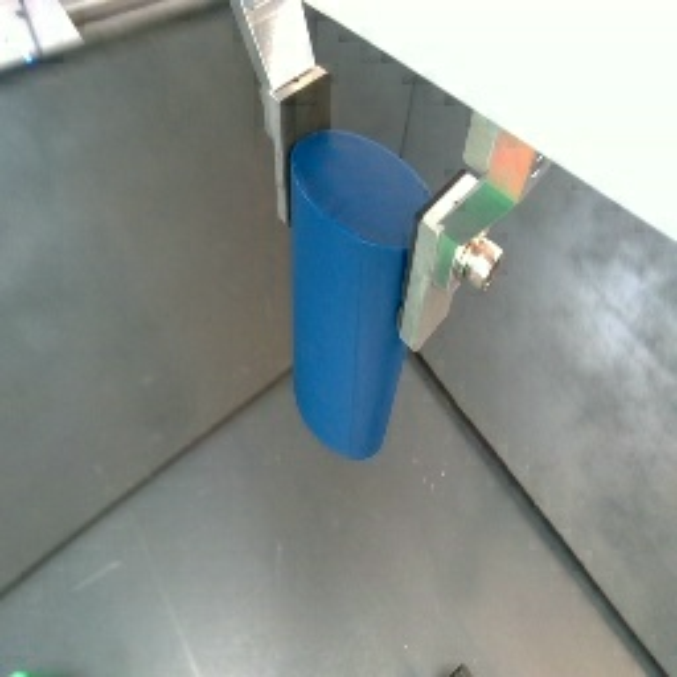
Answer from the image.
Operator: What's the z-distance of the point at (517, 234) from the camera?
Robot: Roughly 33.6 cm.
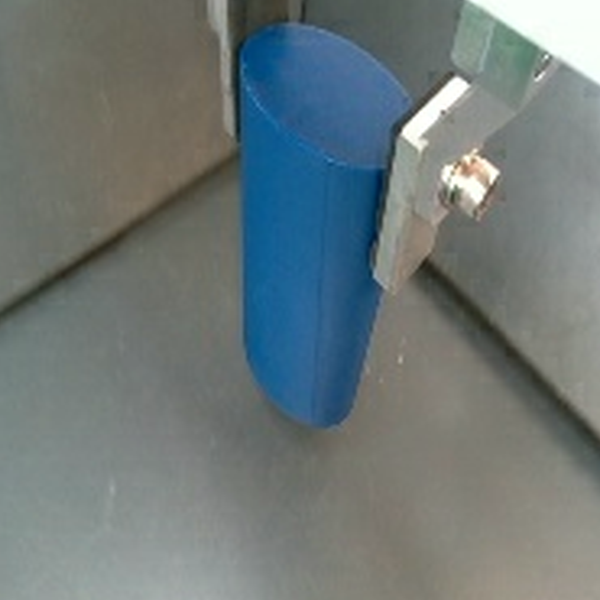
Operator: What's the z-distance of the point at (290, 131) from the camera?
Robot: Roughly 12.3 cm.
